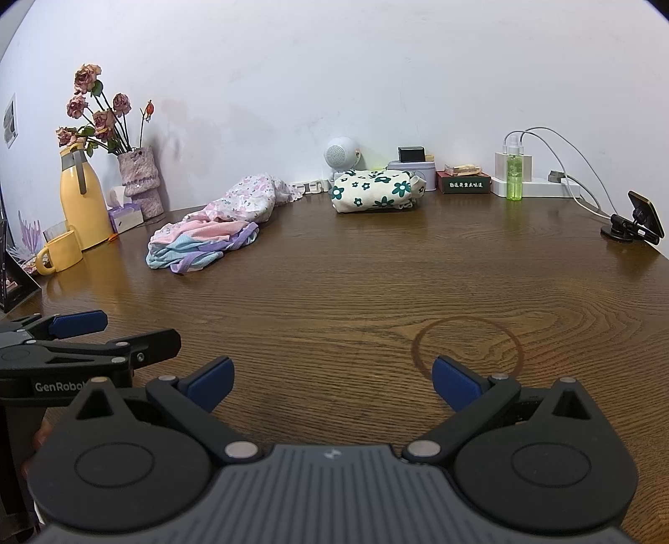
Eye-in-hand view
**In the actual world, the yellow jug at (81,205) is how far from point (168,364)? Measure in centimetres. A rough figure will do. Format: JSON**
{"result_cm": 77}

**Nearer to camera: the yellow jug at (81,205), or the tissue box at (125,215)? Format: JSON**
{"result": "yellow jug"}

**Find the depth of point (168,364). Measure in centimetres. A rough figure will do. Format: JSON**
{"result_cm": 22}

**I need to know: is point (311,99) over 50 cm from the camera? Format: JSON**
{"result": true}

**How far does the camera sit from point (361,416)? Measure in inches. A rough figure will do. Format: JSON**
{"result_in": 6}

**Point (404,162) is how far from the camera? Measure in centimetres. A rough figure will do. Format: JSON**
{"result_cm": 64}

